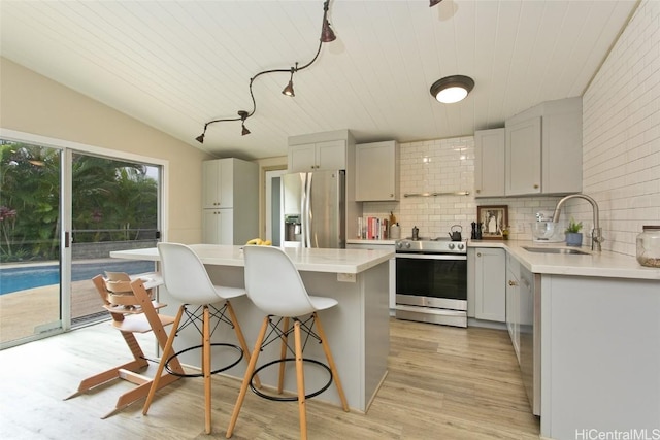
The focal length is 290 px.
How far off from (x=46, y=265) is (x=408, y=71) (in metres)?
4.10

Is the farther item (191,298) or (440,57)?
(440,57)

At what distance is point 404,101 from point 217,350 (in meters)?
2.83

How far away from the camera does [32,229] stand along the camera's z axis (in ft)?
9.82

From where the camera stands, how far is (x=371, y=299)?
6.07 ft

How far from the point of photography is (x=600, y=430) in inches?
55.9

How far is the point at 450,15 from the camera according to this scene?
1976mm

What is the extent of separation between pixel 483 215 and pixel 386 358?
2.35m

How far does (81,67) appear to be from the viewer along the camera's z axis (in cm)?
288

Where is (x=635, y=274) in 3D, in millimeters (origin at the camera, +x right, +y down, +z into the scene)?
(1372, 245, 1319)

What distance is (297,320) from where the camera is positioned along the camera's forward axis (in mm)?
1537

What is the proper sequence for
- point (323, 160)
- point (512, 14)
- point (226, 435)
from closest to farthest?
point (226, 435) → point (512, 14) → point (323, 160)

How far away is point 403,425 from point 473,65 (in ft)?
8.64

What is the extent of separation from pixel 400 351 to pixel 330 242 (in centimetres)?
153

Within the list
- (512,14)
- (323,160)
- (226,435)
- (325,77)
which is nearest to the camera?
(226,435)

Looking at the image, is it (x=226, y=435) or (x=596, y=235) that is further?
(x=596, y=235)

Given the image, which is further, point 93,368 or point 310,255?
point 93,368

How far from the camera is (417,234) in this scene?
3.83 metres

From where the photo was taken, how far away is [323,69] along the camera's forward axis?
263 centimetres

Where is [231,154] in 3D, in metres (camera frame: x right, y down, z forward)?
(-1.65, -1.10, 4.92)

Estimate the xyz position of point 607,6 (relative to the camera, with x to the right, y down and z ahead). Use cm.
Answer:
(169, -130, 179)

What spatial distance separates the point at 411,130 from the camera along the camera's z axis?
11.9 feet

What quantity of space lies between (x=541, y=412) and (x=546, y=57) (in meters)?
2.43
